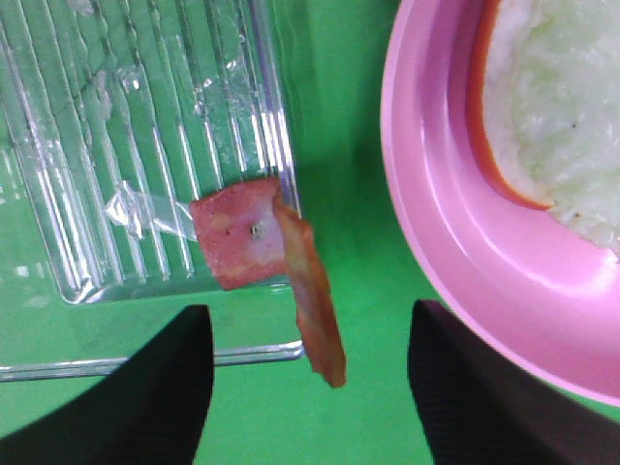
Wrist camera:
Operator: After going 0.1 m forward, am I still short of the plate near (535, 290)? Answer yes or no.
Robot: No
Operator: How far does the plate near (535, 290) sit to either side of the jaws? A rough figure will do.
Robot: 3 in right
